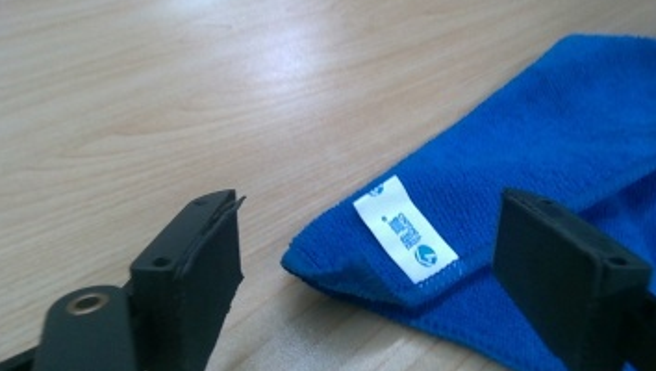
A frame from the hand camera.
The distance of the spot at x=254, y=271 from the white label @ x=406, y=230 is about 5.4cm.
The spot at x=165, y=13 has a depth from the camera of 23.8cm.
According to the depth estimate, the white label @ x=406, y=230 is 13.8cm from the camera.
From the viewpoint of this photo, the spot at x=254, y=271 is 14.0cm away.
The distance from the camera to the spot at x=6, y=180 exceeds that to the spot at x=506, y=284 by 6.1cm.
